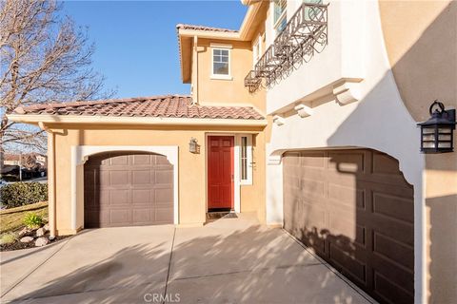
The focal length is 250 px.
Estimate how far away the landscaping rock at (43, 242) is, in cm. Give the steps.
Opposite edges: (34, 242), (49, 240)
Real size ≈ 40.0 cm
Size in pixels = √((49 - 34)² + (242 - 240)²) = 15 px
Depth = focal length × real size / size in pixels = 250 × 40.0 / 15 = 666.7 cm
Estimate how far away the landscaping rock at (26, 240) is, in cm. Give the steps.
Opposite edges: (19, 239), (33, 239)
Real size ≈ 36.6 cm
Size in pixels = 33 - 19 = 14 px
Depth = focal length × real size / size in pixels = 250 × 36.6 / 14 = 653.6 cm
